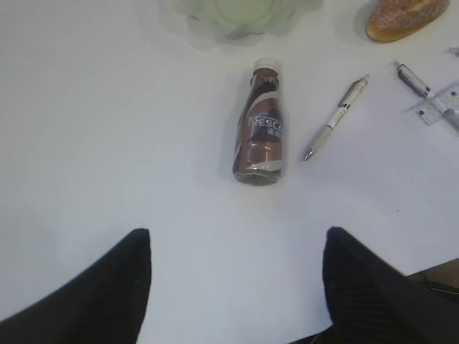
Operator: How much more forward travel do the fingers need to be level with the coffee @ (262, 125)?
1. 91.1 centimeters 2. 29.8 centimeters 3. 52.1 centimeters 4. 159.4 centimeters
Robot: 2
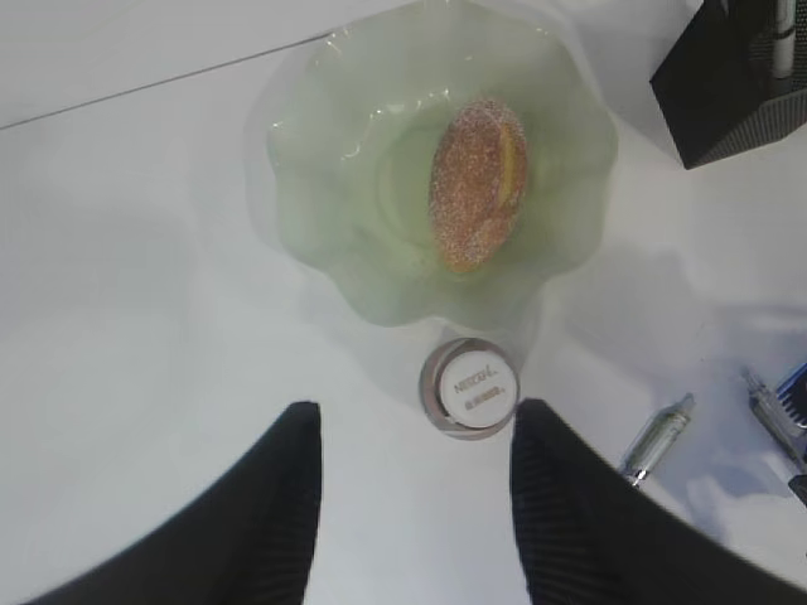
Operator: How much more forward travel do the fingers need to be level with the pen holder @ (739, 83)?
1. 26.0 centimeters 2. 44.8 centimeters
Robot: 1
